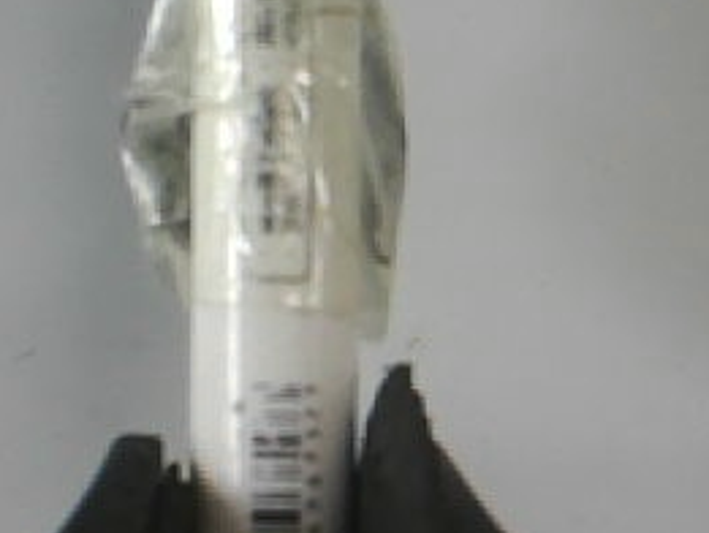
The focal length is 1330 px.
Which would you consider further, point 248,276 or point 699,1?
point 699,1

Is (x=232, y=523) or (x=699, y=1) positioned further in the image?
(x=699, y=1)

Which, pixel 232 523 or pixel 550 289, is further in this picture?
pixel 550 289

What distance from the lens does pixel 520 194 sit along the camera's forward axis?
17.6cm

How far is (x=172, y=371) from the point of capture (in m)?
0.177

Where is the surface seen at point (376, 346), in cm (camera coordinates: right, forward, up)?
(0.3, 17.8, -1.1)

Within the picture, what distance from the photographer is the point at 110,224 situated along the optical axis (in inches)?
6.79

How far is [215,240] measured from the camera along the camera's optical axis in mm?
110

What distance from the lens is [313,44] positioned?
109 millimetres

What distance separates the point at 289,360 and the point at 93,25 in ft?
0.247

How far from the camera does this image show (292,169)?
0.356ft

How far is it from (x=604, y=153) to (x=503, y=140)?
0.013 m

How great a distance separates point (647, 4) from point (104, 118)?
0.071 m

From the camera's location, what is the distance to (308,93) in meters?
0.109

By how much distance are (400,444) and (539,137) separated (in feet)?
0.243

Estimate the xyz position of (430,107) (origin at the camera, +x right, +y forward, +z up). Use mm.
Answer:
(10, 173, 21)

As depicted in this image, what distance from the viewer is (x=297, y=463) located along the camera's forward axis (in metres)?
0.108

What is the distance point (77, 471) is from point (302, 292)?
0.081 meters

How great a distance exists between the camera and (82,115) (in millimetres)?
169

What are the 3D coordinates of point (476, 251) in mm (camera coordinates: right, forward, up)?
(16, 177, 2)
